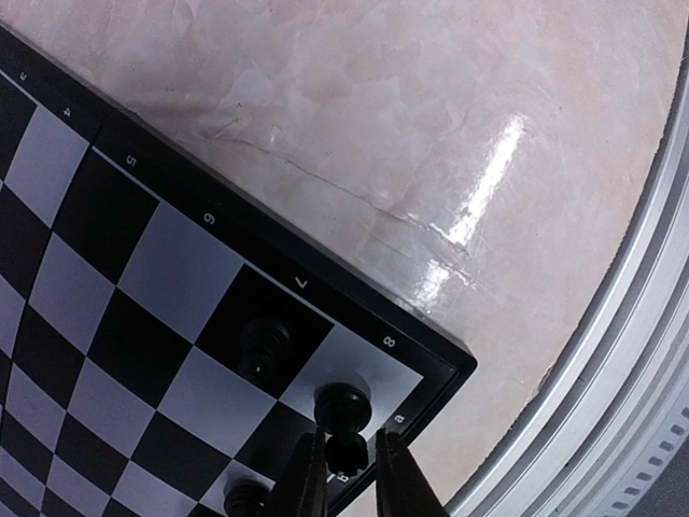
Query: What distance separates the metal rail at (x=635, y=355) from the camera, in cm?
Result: 13.3 centimeters.
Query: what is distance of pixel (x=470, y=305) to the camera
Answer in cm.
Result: 12.7 centimeters.
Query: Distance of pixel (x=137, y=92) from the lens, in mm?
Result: 111 millimeters.
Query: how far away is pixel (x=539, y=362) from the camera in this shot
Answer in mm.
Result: 132 millimeters.
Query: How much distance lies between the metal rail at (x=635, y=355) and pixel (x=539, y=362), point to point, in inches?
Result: 2.2 inches.
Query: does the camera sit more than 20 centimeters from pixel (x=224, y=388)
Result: No.
